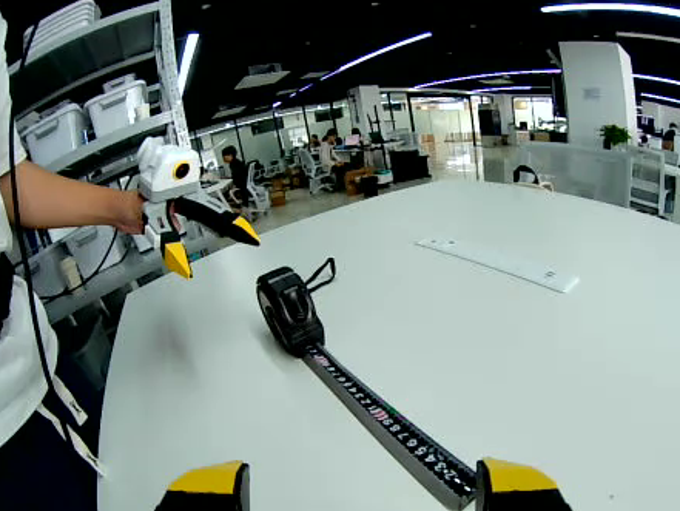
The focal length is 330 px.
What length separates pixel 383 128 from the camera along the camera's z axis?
5.631 m

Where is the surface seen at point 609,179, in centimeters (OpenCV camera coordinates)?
(83.3, -28.6, 75.2)

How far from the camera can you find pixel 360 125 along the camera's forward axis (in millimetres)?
5633

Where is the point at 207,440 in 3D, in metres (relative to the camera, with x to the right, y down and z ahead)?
(-0.126, 0.162, 0.244)

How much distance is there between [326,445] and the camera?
224 mm

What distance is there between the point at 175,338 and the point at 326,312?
0.786 ft

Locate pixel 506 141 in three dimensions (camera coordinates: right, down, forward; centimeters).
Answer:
(290.1, -217.5, 508.5)

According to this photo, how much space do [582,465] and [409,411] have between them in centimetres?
14.9

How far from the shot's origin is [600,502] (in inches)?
4.41

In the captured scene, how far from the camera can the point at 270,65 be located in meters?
4.638

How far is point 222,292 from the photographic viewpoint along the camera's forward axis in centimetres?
56.2

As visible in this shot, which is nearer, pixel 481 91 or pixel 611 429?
pixel 611 429

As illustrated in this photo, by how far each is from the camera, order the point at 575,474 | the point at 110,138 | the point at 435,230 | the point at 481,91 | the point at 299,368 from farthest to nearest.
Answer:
the point at 481,91 > the point at 110,138 > the point at 435,230 > the point at 299,368 > the point at 575,474

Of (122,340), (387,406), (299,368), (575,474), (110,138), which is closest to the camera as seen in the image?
(575,474)

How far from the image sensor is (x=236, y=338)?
0.405 meters

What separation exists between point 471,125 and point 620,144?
10.977ft

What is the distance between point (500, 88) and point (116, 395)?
21.013 ft

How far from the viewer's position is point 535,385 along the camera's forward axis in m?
0.229

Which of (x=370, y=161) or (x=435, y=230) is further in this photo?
(x=370, y=161)

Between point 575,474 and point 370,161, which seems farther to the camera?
point 370,161

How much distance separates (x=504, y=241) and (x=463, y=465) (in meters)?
0.452

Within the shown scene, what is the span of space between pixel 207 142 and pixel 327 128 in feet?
7.318

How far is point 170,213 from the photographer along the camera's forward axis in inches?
15.42
